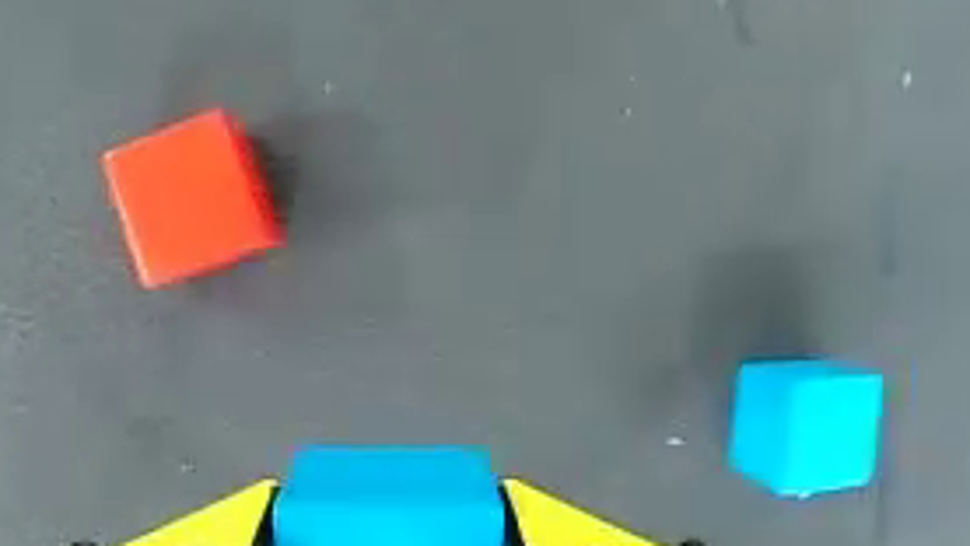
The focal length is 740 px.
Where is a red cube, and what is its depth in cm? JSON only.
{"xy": [187, 187], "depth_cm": 14.8}
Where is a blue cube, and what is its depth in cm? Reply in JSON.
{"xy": [386, 530], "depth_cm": 8.7}
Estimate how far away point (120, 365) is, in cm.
17.6
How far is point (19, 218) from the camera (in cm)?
17.6
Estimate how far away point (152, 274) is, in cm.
14.7
